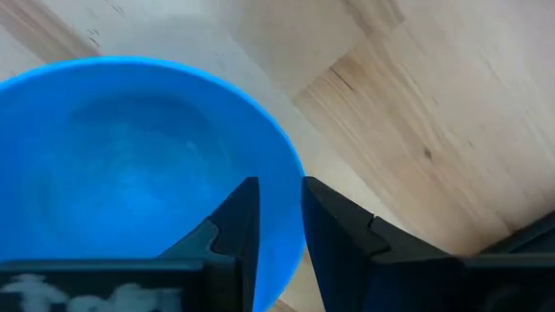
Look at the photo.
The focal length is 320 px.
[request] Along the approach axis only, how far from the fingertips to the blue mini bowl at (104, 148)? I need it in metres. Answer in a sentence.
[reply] It's 0.03 m.
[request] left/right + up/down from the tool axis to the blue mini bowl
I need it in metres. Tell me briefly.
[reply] 0.07 m left and 0.01 m up.
